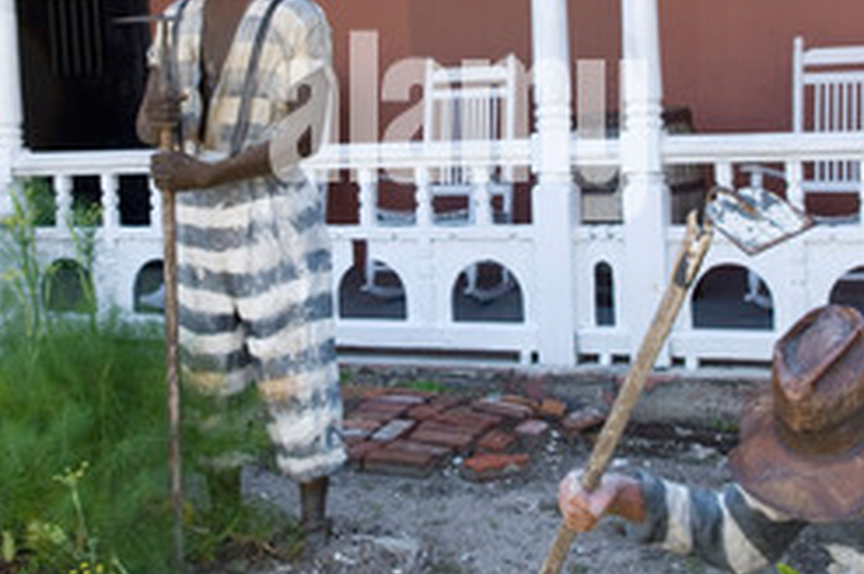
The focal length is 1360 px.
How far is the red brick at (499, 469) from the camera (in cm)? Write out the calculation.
Edge pixels: (459, 468), (528, 465)
True span ≈ 24.4 cm
Span in pixels = √((528 - 459)² + (468 - 465)²) = 69 px
Distance = focal length × true span / span in pixels = 1360 × 24.4 / 69 = 480.9 cm
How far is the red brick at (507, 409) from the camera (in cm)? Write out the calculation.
Edge pixels: (475, 402), (533, 415)
True span ≈ 23.7 cm
Span in pixels = √((533 - 475)² + (415 - 402)²) = 59 px
Distance = focal length × true span / span in pixels = 1360 × 23.7 / 59 = 546.3 cm
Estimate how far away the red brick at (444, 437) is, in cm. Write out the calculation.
Edge pixels: (413, 430), (474, 439)
True span ≈ 22.8 cm
Span in pixels = √((474 - 413)² + (439 - 430)²) = 62 px
Distance = focal length × true span / span in pixels = 1360 × 22.8 / 62 = 500.1 cm
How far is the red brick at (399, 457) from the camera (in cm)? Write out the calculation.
Edge pixels: (361, 454), (448, 462)
True span ≈ 31.3 cm
Span in pixels = √((448 - 361)² + (462 - 454)²) = 87 px
Distance = focal length × true span / span in pixels = 1360 × 31.3 / 87 = 489.3 cm
